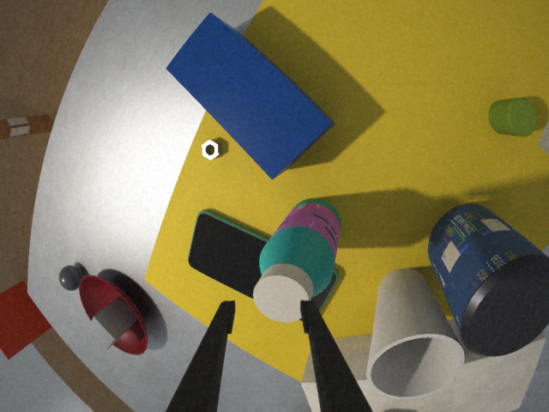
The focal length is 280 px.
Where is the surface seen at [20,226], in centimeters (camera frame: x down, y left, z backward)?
(17.1, 215.9, -170.2)

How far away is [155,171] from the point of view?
282 millimetres

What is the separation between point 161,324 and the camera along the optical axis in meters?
0.35

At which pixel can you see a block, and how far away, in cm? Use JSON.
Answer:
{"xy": [249, 95], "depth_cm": 18.7}

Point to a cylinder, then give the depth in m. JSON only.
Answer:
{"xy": [513, 117], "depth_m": 0.143}

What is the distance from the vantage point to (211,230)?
0.884ft

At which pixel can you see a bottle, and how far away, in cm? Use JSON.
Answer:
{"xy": [298, 260], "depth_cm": 15.1}

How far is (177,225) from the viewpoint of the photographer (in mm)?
290

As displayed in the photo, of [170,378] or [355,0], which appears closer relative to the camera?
[355,0]

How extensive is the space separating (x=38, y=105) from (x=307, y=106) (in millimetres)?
1945

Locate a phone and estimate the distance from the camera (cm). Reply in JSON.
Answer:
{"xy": [234, 255], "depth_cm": 27.0}

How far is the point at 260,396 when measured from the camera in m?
0.35

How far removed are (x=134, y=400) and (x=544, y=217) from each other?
0.79m

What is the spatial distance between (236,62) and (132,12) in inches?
7.26

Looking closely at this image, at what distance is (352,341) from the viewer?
0.861ft

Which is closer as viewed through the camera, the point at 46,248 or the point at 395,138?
the point at 395,138

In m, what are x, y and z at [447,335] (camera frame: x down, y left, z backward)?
(0.078, -0.105, -0.136)

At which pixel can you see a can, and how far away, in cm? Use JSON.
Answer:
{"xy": [490, 280], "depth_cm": 11.4}

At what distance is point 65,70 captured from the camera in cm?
112.3

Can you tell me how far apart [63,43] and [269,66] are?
1704 mm

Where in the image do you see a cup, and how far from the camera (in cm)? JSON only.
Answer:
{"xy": [413, 358], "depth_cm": 18.5}

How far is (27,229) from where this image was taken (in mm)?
1658

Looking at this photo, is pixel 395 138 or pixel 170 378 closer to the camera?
pixel 395 138
